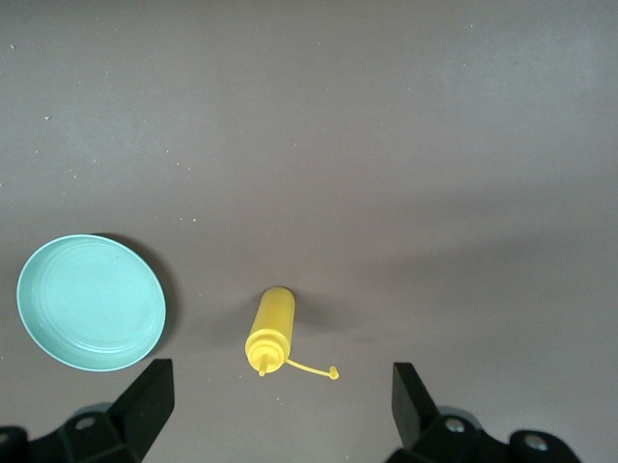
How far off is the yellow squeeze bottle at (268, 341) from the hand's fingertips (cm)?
22.8
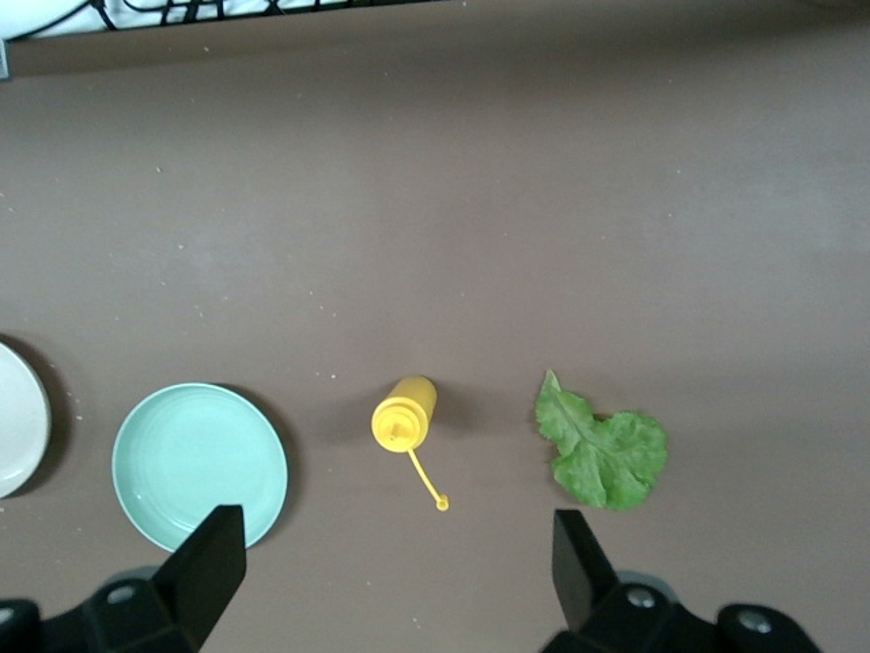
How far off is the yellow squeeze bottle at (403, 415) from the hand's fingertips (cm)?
27.2
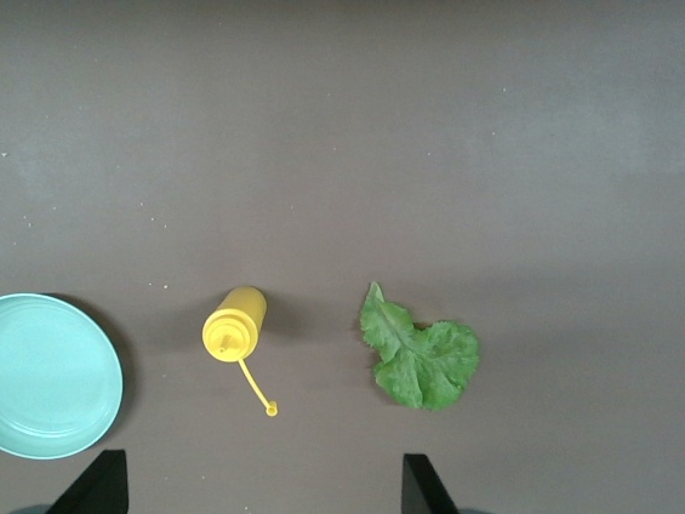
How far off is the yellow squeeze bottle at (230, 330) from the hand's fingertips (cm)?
23.5
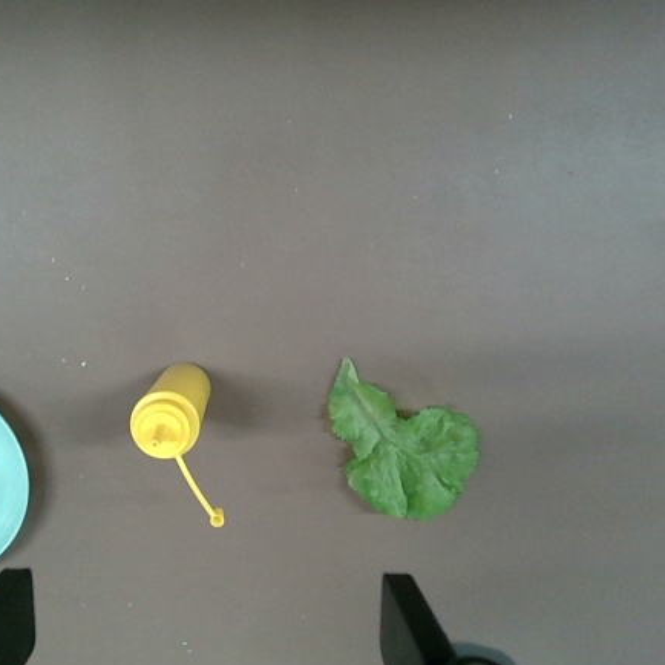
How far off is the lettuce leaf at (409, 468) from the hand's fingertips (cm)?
41.7
